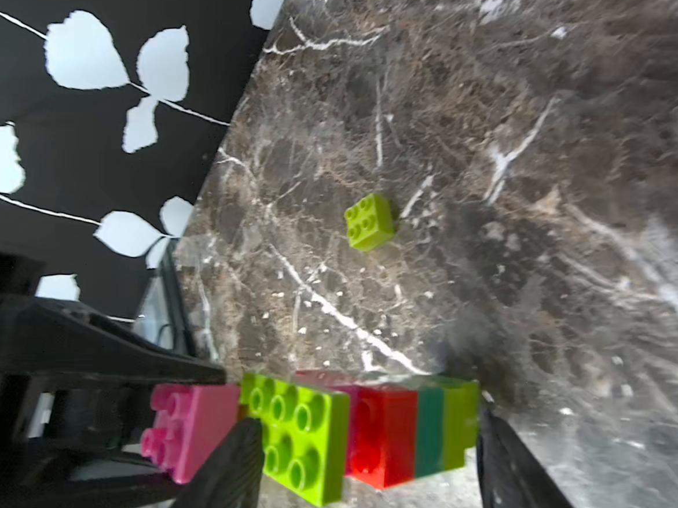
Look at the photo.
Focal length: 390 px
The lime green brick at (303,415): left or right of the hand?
Left

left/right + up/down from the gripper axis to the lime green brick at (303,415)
Left by 0.9 in / down by 1.5 in

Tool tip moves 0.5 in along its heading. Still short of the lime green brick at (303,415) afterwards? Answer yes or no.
Yes

